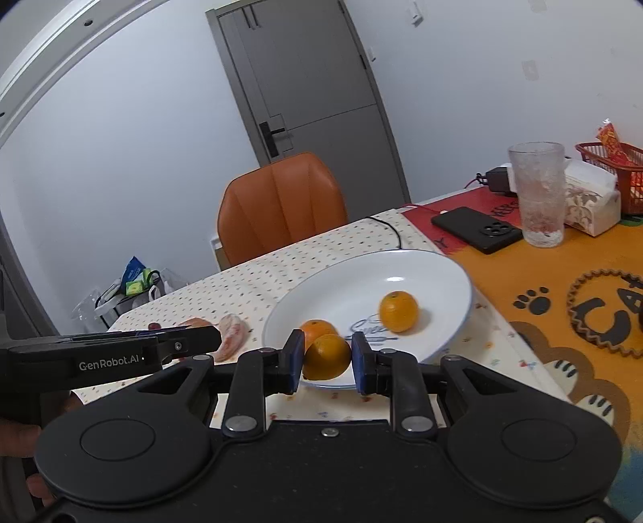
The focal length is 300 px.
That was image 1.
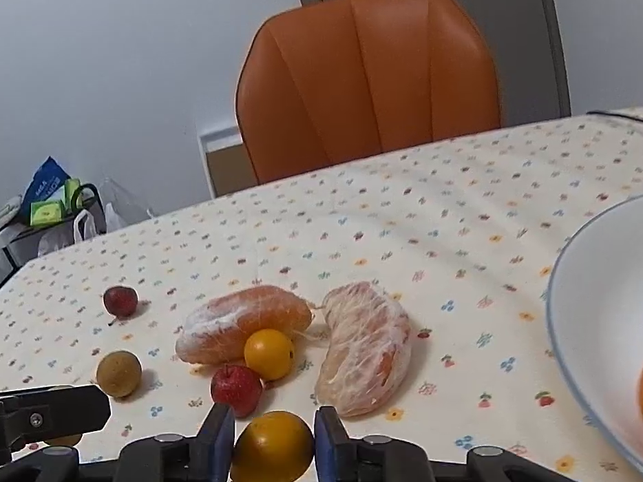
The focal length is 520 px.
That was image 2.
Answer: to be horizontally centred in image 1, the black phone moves left.
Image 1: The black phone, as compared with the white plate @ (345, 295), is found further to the right in the image.
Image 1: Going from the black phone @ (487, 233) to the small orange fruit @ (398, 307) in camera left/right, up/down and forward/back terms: 159 millimetres to the left, 83 millimetres down and 114 millimetres back.
